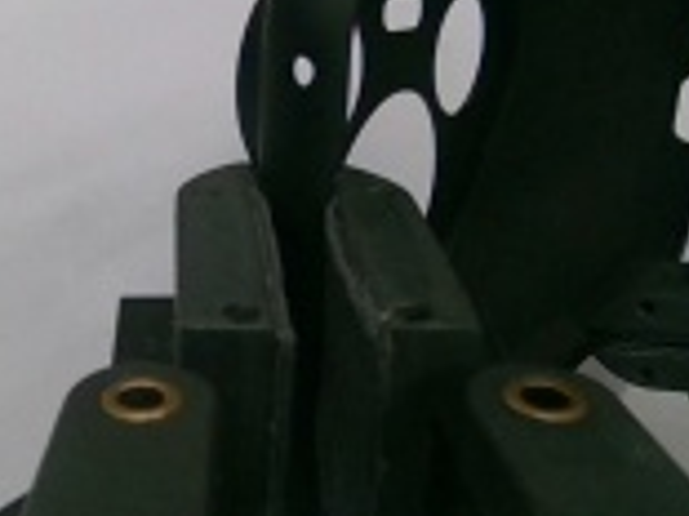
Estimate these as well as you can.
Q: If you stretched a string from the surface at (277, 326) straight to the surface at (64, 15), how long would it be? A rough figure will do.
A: 0.26 m.
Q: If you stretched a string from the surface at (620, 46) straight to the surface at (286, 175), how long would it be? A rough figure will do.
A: 0.08 m.
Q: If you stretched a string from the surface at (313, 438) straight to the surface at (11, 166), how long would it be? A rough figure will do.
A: 0.19 m.
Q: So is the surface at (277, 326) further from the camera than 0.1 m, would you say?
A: No.
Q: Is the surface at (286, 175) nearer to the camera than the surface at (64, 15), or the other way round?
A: The surface at (286, 175).
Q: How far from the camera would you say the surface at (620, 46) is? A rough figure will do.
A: 0.17 m.
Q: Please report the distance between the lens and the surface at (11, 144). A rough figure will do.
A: 0.26 m.
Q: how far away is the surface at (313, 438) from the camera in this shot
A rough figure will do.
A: 0.10 m.
